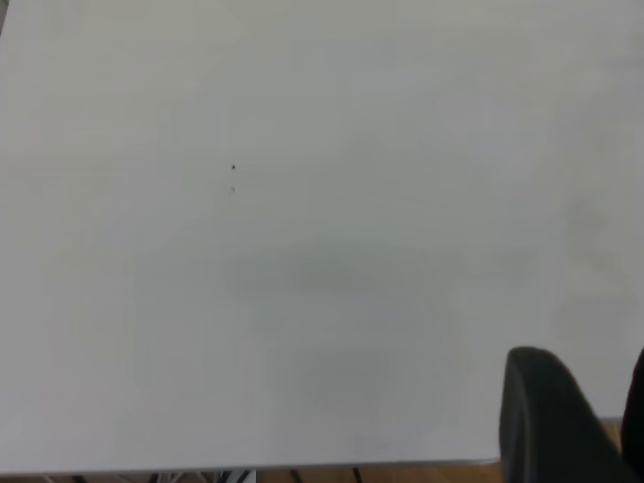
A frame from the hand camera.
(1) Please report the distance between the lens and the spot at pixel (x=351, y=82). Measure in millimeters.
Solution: Around 595 millimeters.
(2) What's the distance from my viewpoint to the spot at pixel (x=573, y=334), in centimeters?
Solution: It's roughly 49.0 centimeters from the lens.
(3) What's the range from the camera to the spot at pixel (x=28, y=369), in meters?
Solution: I'd say 0.496 meters.
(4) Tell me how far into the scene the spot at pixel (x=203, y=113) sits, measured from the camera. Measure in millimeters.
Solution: Maybe 586 millimeters.
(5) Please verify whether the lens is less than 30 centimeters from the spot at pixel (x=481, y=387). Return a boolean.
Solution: False
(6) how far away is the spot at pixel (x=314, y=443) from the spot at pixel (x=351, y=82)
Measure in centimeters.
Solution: Roughly 30.8 centimeters.
